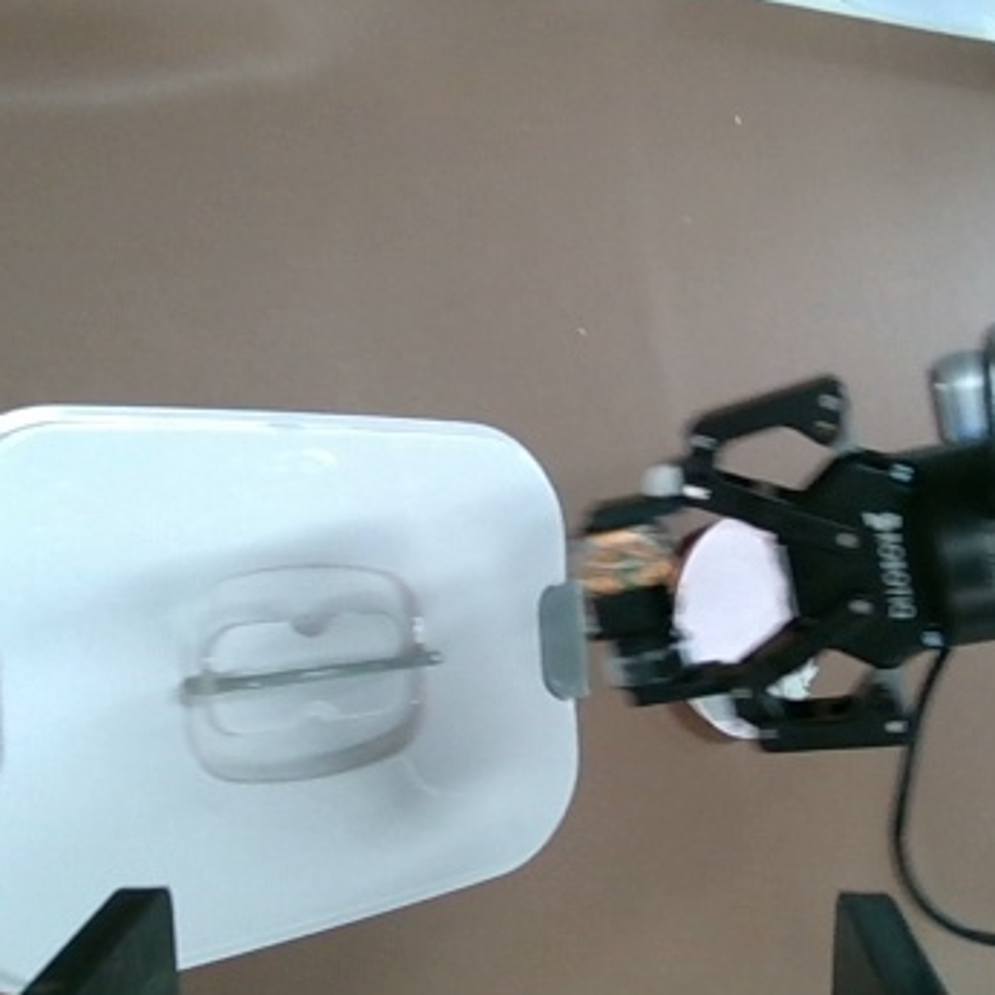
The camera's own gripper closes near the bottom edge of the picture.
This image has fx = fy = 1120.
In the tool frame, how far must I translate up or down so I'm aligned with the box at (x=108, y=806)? down: 7.4 cm
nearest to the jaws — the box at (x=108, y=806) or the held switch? held switch
